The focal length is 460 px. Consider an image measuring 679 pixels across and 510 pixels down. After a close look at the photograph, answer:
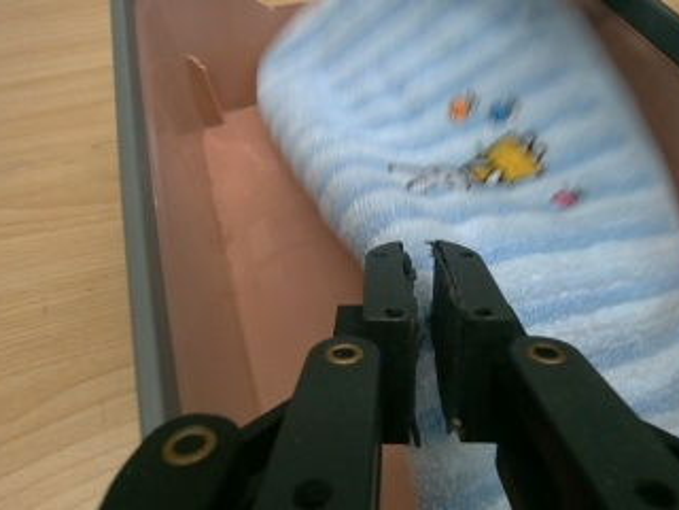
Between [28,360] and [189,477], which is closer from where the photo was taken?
[189,477]

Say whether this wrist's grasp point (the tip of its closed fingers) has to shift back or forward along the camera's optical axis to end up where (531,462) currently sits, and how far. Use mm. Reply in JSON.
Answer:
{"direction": "back", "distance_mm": 50}

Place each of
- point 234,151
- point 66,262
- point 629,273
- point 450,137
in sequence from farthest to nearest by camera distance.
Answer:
1. point 234,151
2. point 66,262
3. point 450,137
4. point 629,273

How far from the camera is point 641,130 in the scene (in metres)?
0.176

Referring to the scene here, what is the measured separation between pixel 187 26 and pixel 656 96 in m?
0.207

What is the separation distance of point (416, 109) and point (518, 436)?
0.165 metres

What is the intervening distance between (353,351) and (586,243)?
13.4cm

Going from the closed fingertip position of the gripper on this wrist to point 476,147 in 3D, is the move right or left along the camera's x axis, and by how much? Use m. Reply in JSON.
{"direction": "right", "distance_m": 0.040}

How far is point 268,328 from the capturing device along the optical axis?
19.2 centimetres

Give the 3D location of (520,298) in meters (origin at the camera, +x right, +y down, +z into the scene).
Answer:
(0.061, 0.015, 0.151)

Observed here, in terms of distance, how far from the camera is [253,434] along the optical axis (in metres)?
0.065

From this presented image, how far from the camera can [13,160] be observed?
0.258 metres

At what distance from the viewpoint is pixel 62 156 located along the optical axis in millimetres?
258

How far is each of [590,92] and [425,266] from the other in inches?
4.99

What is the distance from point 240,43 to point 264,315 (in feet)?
0.469

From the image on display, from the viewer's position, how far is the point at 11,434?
0.179 m

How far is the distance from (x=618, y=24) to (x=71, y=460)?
0.269 m

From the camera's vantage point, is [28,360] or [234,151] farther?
[234,151]

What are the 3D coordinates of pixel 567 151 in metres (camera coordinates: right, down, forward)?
(0.093, -0.042, 0.182)

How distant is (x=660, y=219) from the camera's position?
0.552ft

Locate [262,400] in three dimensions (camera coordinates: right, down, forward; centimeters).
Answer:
(-2.9, 5.5, 17.6)

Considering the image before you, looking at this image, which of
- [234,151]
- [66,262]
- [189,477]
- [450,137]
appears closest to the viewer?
[189,477]

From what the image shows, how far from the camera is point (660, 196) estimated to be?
0.558 feet

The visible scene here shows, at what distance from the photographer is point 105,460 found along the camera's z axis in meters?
0.172

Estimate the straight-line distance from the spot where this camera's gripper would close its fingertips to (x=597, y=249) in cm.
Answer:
9.6

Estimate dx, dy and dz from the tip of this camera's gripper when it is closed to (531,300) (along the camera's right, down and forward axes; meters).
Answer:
(0.047, 0.008, 0.039)

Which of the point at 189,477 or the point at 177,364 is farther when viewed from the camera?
the point at 177,364
